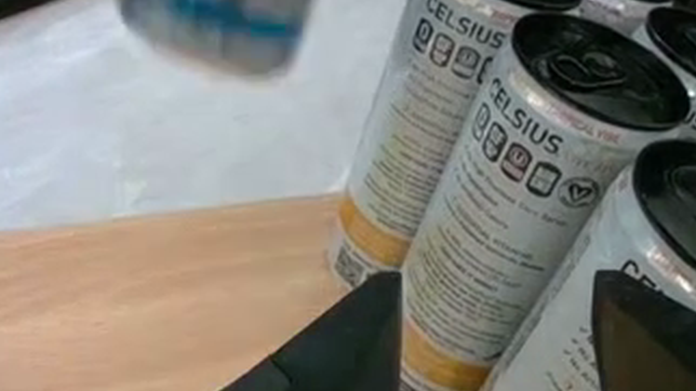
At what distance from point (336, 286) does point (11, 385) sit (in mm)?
125

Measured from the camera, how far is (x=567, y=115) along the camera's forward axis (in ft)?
0.562

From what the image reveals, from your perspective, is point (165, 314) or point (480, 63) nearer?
point (480, 63)

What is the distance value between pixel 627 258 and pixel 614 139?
38 millimetres

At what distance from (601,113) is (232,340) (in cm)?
16.9

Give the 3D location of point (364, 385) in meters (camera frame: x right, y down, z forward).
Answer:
(0.002, 0.020, 0.073)

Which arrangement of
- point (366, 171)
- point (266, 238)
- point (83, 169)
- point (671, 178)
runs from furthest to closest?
point (83, 169)
point (266, 238)
point (366, 171)
point (671, 178)

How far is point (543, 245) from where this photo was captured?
7.73 inches

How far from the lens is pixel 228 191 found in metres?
0.399

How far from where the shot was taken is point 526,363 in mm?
185

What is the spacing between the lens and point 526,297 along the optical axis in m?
0.212

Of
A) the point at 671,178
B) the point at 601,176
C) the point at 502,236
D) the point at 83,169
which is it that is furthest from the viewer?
the point at 83,169

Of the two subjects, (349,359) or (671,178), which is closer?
(349,359)

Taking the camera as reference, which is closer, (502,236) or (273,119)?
(502,236)

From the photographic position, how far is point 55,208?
362 mm

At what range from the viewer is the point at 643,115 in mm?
174

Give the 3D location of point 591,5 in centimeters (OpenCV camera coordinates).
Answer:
(8.5, -6.6, 23.3)

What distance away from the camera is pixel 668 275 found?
13.9cm

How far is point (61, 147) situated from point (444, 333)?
10.02 inches

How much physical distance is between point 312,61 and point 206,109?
4.09 inches

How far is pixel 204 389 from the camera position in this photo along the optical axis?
0.258 metres

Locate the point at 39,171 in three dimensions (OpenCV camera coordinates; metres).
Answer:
(-0.156, -0.012, 0.378)

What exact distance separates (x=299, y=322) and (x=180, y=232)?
65 millimetres
